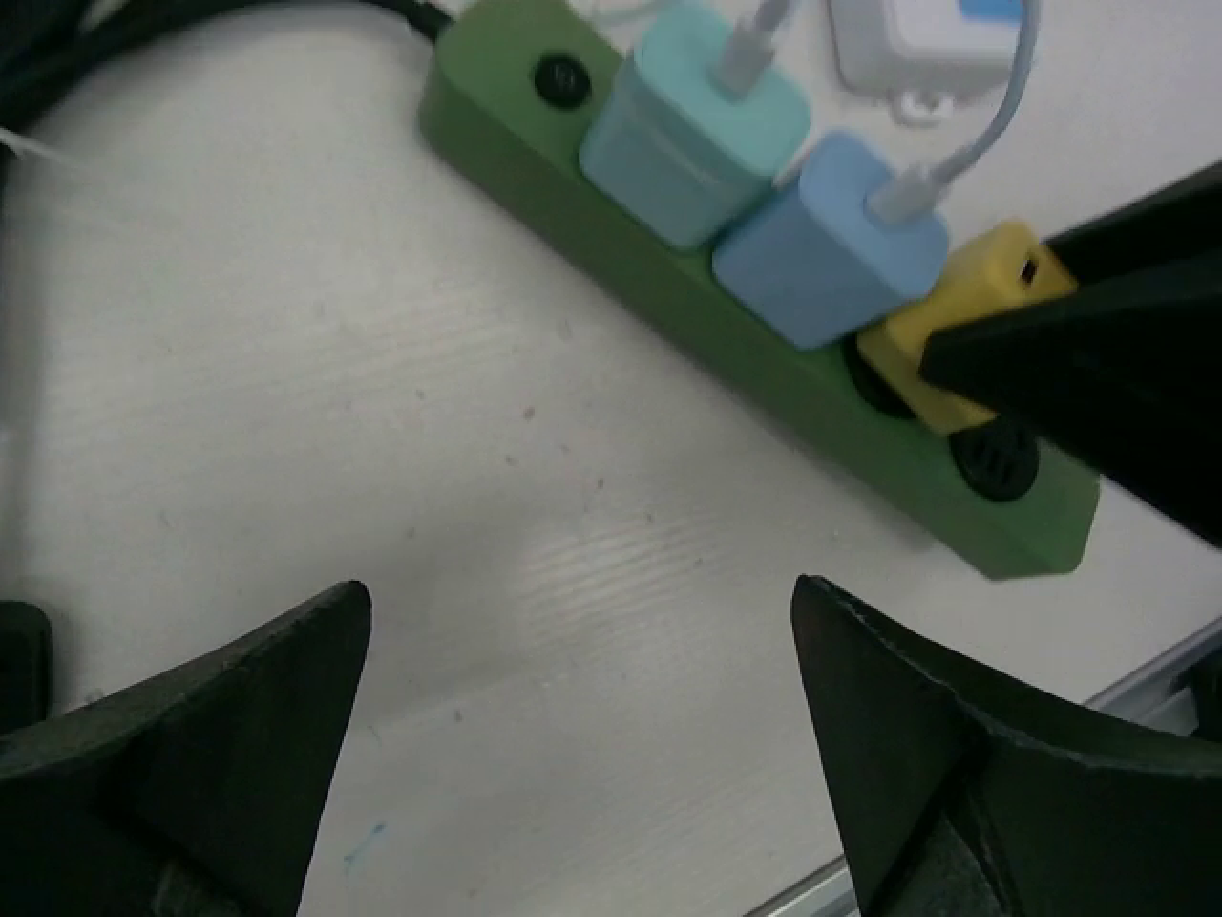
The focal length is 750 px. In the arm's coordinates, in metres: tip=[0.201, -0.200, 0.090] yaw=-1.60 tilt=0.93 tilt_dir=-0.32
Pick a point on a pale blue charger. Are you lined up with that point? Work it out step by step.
Pale blue charger: at (812, 262)
Where the gripper would land if lowered straight down: (496, 554)
Offset right in the image ≈ 0.058 m
Offset up in the image ≈ 0.074 m
Image right, in the arm's axes = (cos(yaw), sin(yaw)) = (cos(-1.60), sin(-1.60)) = (-0.029, -1.000)
Image up, in the arm's axes = (-sin(yaw), cos(yaw)) = (1.000, -0.029)
Move = offset right × image right + offset up × image up = 0.058 × (-0.029, -1.000) + 0.074 × (1.000, -0.029) = (0.072, -0.060) m
Goal = tip + move = (0.201, -0.200) + (0.072, -0.060) = (0.273, -0.260) m
Distance to move = √(0.072² + (-0.060)²) = 0.094 m
Lined up (within 0.02 m)? 0.094 ≥ 0.02, so no
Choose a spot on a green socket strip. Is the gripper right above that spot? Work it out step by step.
Green socket strip: at (485, 115)
Where the gripper would land if lowered straight down: (496, 554)
Offset right in the image ≈ -0.012 m
Offset up in the image ≈ 0.114 m
Image right, in the arm's axes = (cos(yaw), sin(yaw)) = (cos(-1.60), sin(-1.60)) = (-0.029, -1.000)
Image up, in the arm's axes = (-sin(yaw), cos(yaw)) = (1.000, -0.029)
Move = offset right × image right + offset up × image up = -0.012 × (-0.029, -1.000) + 0.114 × (1.000, -0.029) = (0.114, 0.009) m
Goal = tip + move = (0.201, -0.200) + (0.114, 0.009) = (0.315, -0.191) m
Distance to move = √(0.114² + 0.009²) = 0.114 m
Lined up (within 0.02 m)? 0.114 ≥ 0.02, so no
